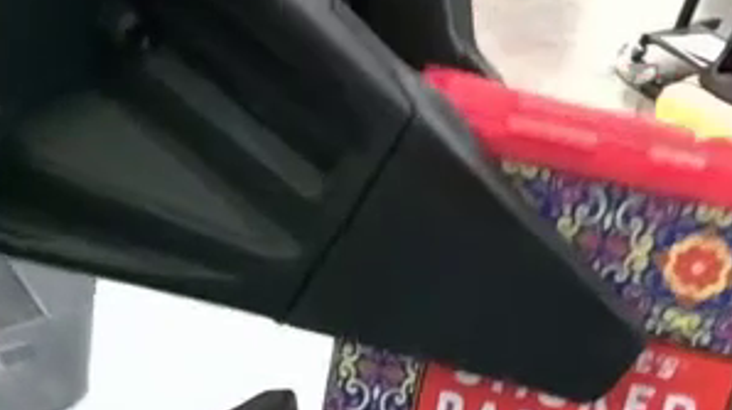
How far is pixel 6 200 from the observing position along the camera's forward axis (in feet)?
0.30

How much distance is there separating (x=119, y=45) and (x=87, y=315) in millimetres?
372

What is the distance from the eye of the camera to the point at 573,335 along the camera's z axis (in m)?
0.09

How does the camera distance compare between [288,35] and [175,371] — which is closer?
[288,35]

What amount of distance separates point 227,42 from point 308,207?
0.02 metres

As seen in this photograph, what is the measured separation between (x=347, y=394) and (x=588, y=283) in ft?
0.11

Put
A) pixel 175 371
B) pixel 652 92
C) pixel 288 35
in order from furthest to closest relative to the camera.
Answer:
pixel 652 92, pixel 175 371, pixel 288 35

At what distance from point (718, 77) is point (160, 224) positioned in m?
2.27

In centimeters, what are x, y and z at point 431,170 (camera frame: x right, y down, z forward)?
(0.7, -0.4, 8.6)

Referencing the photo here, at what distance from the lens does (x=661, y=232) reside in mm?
88

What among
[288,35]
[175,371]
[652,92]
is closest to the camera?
[288,35]

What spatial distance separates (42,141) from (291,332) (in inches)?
18.38

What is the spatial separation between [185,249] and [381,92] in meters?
0.03

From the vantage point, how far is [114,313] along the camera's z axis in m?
0.54

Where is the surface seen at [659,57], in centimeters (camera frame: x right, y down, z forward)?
(94.5, -47.5, 251.6)

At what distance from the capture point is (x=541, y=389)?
9.0 cm

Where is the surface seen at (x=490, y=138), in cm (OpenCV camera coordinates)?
(1.4, -0.7, 9.1)

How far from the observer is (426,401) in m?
0.10

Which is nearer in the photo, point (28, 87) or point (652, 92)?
point (28, 87)

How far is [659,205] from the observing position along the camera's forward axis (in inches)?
3.45

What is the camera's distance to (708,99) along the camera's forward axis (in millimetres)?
2093

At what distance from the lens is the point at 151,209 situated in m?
0.09
